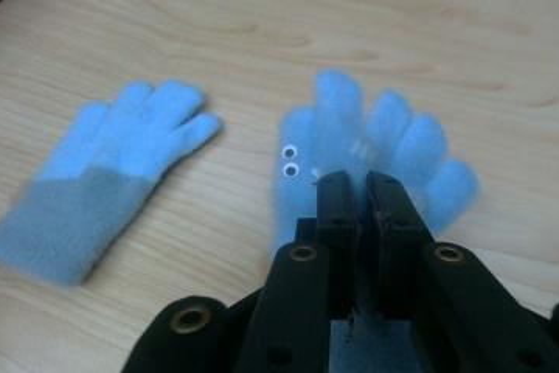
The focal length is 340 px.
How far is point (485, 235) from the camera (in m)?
0.173
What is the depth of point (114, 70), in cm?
23.1
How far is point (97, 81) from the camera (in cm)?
22.7
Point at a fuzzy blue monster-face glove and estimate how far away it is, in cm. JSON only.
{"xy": [129, 135], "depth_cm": 19.0}
